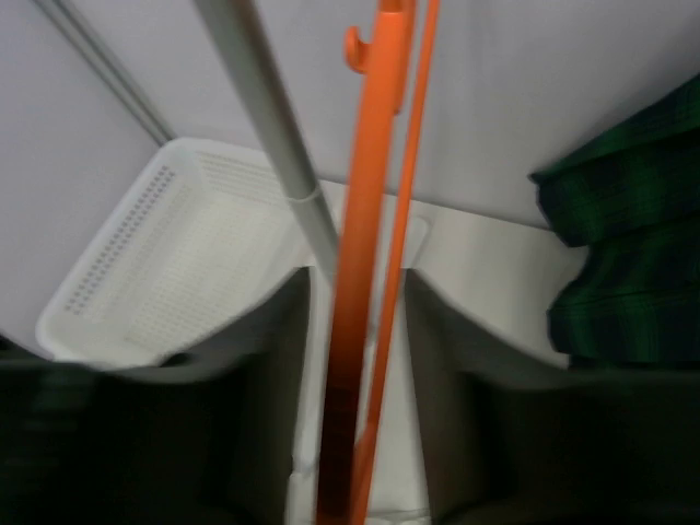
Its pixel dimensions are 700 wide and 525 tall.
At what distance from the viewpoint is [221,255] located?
2.165ft

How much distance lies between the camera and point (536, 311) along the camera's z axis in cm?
53.7

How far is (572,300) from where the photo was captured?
0.434 m

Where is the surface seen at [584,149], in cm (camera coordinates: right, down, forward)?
(20.5, -9.4, 39.4)

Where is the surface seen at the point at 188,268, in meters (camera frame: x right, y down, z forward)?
(-0.267, 0.025, 0.661)

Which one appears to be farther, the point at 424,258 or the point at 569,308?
the point at 424,258

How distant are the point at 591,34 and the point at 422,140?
0.654 ft

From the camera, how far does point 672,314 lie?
313mm

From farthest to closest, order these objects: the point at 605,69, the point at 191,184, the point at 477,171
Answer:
the point at 191,184 → the point at 477,171 → the point at 605,69

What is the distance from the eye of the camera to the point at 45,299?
636 millimetres

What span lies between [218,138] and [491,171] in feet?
1.320

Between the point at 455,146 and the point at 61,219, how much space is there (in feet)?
1.909

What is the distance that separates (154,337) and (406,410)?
1.218 feet

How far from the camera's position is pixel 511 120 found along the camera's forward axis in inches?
16.90

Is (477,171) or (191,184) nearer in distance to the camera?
(477,171)

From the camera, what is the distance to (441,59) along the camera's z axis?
1.309 ft

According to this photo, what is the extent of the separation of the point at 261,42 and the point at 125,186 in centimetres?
67.1

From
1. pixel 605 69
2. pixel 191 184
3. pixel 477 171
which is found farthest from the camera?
pixel 191 184

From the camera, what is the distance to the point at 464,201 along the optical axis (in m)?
0.562

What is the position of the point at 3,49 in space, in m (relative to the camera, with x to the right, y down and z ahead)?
(-0.444, -0.248, 0.529)

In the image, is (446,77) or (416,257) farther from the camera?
(416,257)

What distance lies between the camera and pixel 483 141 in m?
0.465

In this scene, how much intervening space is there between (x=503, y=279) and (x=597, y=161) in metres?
0.211
